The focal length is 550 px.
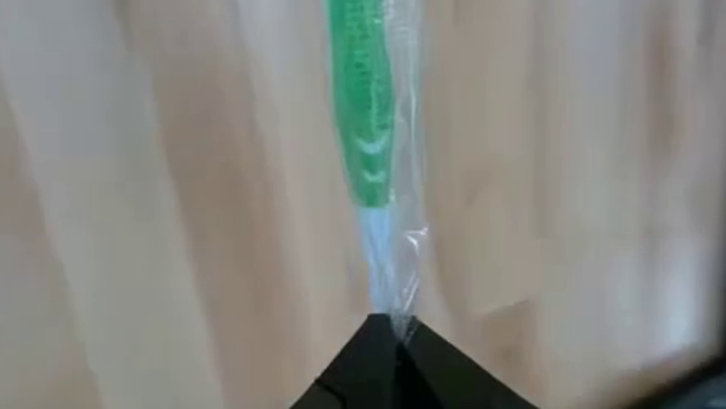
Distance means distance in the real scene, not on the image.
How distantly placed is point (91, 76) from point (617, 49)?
26.0cm

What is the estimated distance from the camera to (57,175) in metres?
0.180

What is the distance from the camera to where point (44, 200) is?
179 mm

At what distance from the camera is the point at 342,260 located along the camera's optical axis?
240mm

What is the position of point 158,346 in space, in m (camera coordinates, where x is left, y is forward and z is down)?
(0.080, 0.205, 0.055)

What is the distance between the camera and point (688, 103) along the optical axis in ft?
1.111

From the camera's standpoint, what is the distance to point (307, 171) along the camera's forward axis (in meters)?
0.225

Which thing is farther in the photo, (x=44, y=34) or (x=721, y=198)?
(x=721, y=198)

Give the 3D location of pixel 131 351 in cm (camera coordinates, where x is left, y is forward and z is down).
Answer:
(8.8, 20.0, 5.6)

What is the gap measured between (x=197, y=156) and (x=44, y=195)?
2.09 inches

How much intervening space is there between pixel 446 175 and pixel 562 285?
0.109 meters

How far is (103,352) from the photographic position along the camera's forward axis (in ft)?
0.640

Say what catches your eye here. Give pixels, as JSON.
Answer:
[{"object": "green-and-white toothbrush", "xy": [357, 93]}, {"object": "wrapped toothbrush", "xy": [383, 282]}]

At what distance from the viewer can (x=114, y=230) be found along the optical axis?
192 millimetres

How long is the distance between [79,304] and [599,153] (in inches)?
10.61

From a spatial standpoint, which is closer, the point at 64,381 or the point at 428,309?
the point at 64,381

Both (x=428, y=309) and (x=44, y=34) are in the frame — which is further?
(x=428, y=309)

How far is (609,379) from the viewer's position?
0.349 meters
